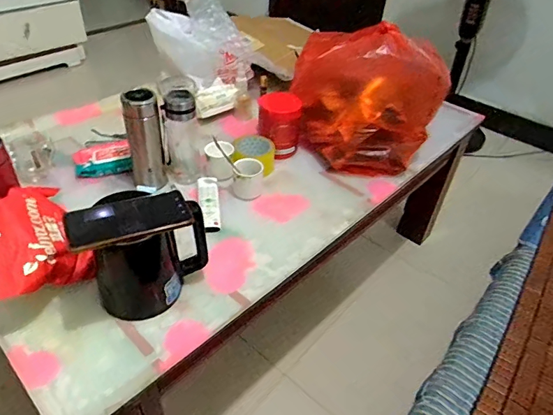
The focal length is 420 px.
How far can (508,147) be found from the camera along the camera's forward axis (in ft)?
6.738

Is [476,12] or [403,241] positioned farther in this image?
[476,12]

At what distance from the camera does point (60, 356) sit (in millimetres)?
607

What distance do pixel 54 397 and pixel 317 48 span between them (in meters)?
0.854

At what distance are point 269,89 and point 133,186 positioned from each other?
57.5 cm

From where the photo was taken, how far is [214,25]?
122.8 centimetres

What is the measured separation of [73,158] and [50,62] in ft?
6.010

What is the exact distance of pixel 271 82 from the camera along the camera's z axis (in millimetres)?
1306

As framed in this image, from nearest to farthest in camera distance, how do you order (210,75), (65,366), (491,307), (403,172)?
(65,366), (491,307), (403,172), (210,75)

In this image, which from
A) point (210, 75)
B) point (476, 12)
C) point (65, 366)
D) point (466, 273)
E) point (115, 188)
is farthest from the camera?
point (476, 12)

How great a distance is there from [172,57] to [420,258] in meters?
1.058

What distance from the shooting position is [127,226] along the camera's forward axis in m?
0.584

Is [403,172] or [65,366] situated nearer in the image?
[65,366]

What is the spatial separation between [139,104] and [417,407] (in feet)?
2.357

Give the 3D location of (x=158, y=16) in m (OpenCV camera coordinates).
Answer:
(-0.334, -0.539, 1.195)

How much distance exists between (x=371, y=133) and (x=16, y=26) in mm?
2154

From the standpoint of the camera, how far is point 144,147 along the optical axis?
2.838 ft

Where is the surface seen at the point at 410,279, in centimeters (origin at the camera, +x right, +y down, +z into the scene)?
(47.4, 25.4, 150.1)

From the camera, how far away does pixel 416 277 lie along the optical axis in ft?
4.930

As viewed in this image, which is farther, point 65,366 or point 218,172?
point 218,172

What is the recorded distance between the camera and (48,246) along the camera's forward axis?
0.637 m

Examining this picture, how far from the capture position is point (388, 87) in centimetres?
103.4

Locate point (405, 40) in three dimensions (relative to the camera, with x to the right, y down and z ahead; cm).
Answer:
(27.9, -36.0, 91.7)
